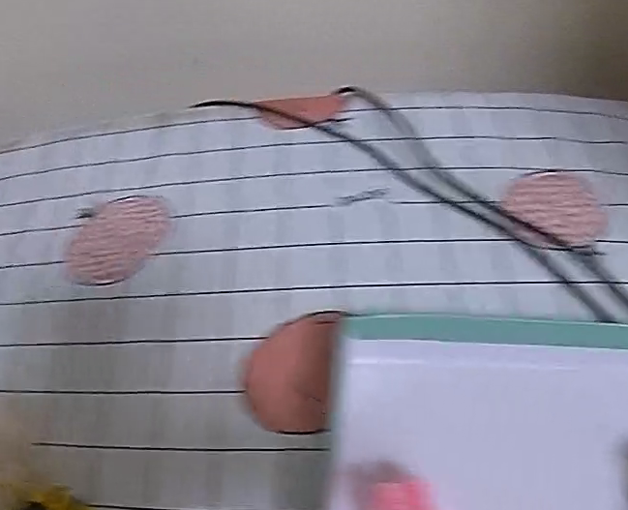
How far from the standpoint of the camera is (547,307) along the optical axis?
29.2cm

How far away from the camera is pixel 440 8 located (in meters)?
0.390

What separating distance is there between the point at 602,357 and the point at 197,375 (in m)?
0.194

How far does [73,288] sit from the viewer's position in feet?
1.052

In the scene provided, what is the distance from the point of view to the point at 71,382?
0.919ft

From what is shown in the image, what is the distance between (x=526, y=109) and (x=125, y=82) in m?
0.291

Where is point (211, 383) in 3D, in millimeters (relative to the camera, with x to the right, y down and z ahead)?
(-49, 61, 276)

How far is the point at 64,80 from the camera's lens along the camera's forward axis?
0.417 metres

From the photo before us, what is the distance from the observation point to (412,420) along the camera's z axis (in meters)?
0.249

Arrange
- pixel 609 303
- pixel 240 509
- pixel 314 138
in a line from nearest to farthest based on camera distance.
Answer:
pixel 240 509
pixel 609 303
pixel 314 138

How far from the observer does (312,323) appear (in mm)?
295

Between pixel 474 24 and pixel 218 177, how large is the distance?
216mm

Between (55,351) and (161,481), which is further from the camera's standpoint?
(55,351)

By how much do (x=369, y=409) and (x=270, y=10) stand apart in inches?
10.98

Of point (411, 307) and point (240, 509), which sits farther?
point (411, 307)

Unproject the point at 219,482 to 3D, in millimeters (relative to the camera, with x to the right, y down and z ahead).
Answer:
(-40, 99, 244)

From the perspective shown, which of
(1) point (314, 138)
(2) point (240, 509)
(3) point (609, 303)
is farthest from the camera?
(1) point (314, 138)

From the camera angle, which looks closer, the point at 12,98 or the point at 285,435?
the point at 285,435

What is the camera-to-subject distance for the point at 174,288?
1.031 ft

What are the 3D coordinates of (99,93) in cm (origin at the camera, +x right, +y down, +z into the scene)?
(-15.9, -12.8, 42.5)

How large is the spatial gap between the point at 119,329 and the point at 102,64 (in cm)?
22.2

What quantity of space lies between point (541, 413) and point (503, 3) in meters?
0.287

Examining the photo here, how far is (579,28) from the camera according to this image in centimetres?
39.5
